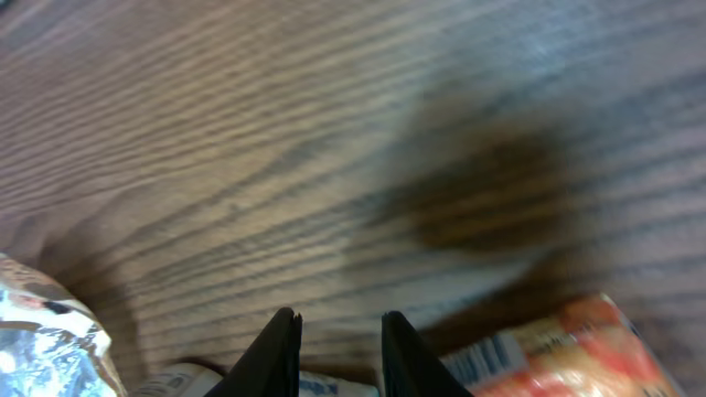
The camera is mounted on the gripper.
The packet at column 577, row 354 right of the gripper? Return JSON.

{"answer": true}

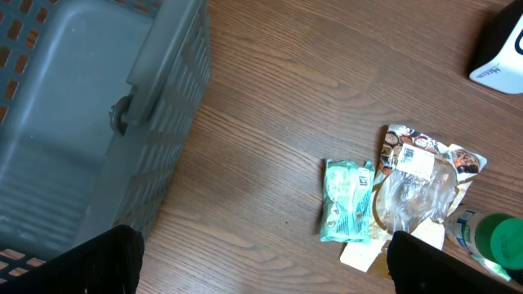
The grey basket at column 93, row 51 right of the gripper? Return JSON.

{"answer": false}

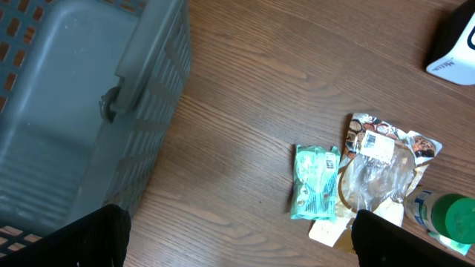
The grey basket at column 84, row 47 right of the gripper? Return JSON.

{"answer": false}

